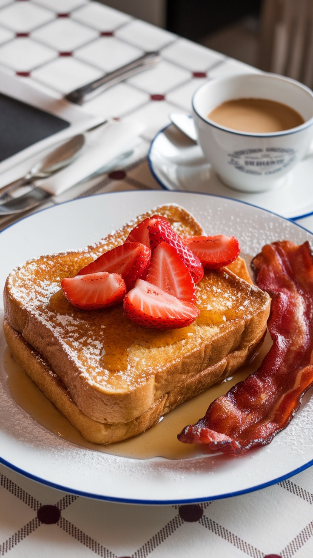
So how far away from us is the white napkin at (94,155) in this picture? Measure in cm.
68.3 centimeters
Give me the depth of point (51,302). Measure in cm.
53.8 centimeters
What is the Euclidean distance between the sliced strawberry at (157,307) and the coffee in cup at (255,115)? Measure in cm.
24.2 centimeters
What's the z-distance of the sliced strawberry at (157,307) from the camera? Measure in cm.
50.9 centimeters
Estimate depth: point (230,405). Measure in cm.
51.2 centimeters
